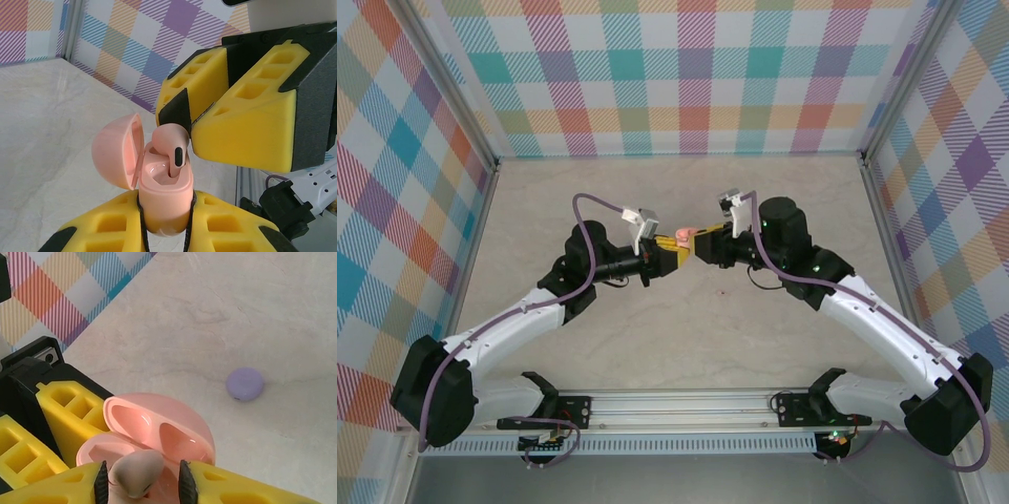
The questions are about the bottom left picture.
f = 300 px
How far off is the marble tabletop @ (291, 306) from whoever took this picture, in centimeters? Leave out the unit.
46.0
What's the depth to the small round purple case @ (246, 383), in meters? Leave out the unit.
0.399
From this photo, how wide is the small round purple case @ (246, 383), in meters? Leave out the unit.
0.051
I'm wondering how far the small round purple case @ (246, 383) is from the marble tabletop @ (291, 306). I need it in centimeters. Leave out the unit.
16.4
